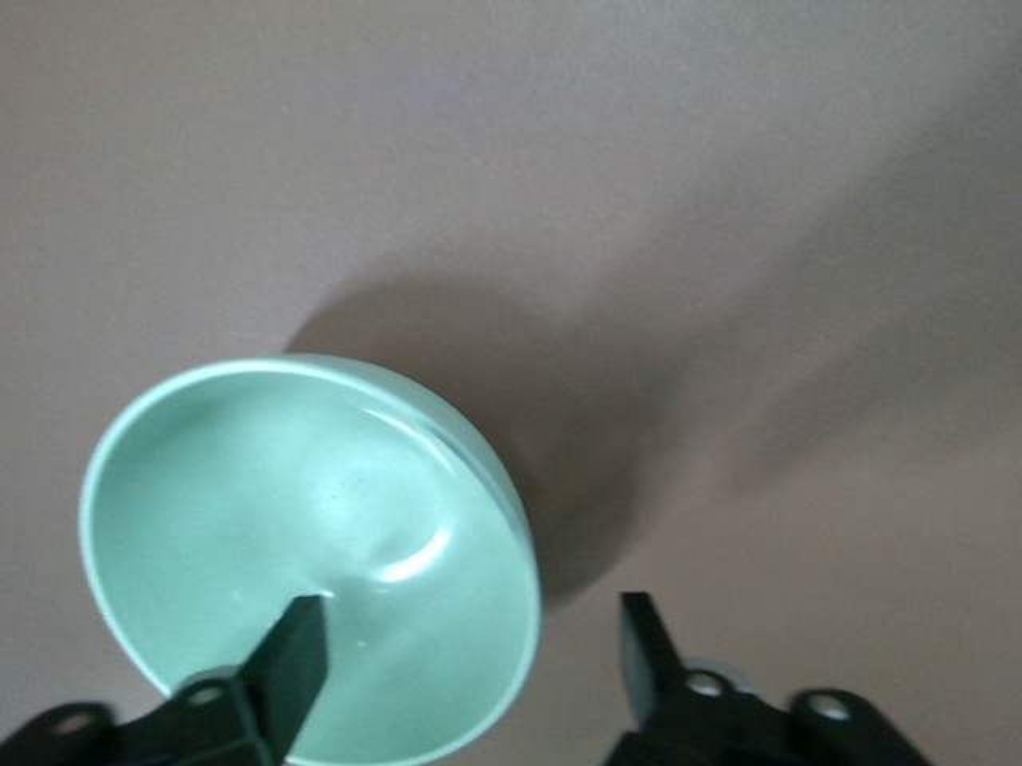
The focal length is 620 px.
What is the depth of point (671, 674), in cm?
11.5
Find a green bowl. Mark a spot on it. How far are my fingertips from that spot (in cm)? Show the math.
Where the fingertips would meet: at (474, 610), depth: about 16.4 cm
Green bowl: at (253, 485), depth: about 20.4 cm
Ahead = object depth - fingertip depth = 20.4 - 16.4 = 4.0 cm
Right of the fingertips: about -7.6 cm
Down from the fingertips: about -2.6 cm
Straight-line distance = sqrt(ahead^2 + right^2 + down^2) = sqrt(4.0^2 + (-7.6)^2 + (-2.6)^2) = 9.0 cm
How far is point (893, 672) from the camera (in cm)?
20.6
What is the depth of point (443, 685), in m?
0.191
